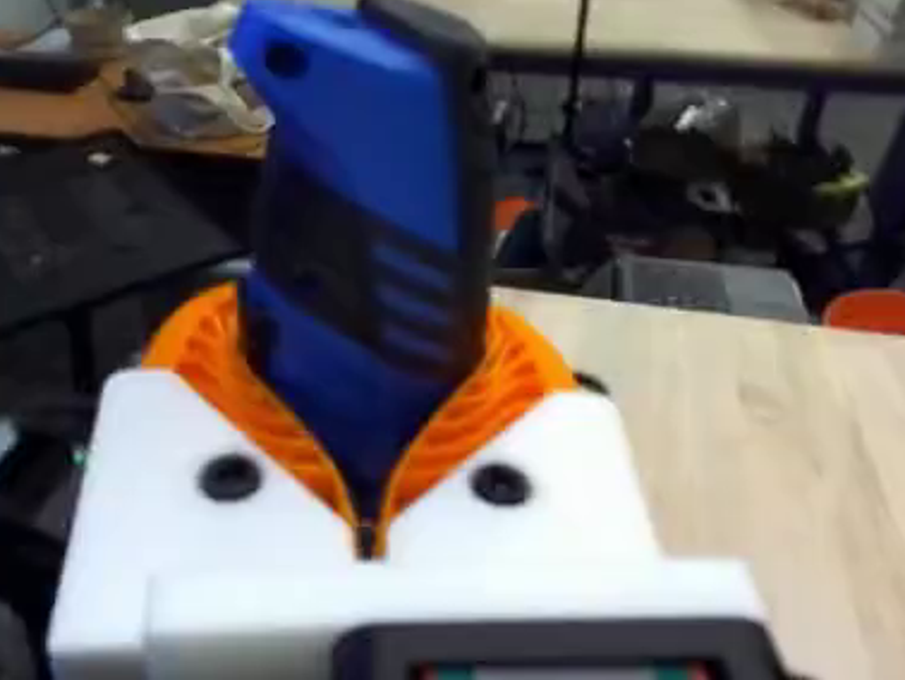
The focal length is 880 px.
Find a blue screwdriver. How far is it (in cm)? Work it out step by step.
Pixel: (369, 228)
Opposite edges: (256, 260), (490, 253)
Apparent size = √((490 - 256)² + (260 - 253)²) = 234 px
Actual size ≈ 4.5 cm
Depth = focal length × actual size / apparent size = 880 × 4.5 / 234 = 16.9 cm
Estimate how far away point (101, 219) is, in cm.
97.5
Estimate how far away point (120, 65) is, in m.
1.73
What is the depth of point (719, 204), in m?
1.98
